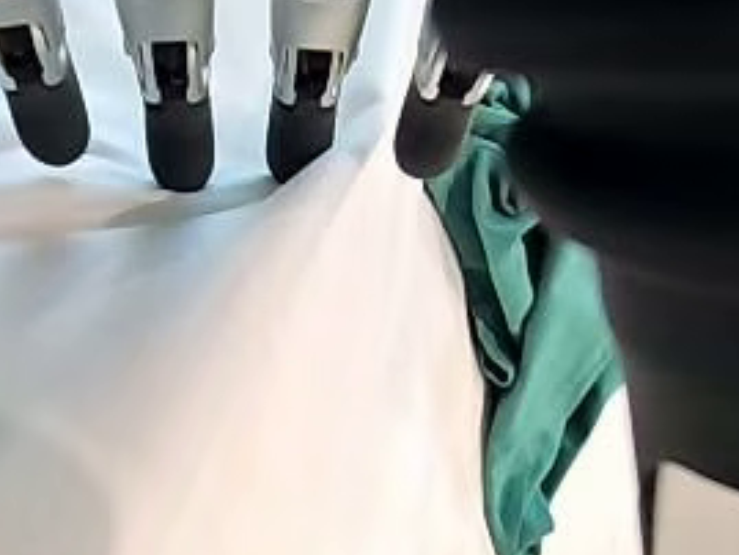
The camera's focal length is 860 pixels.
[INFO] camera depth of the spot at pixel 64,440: 14.5 centimeters
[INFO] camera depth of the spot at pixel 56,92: 14.1 centimeters
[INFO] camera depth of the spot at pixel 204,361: 16.2 centimeters
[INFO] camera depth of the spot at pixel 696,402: 6.5 centimeters
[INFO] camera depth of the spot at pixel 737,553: 6.9 centimeters
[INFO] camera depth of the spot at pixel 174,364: 15.8 centimeters
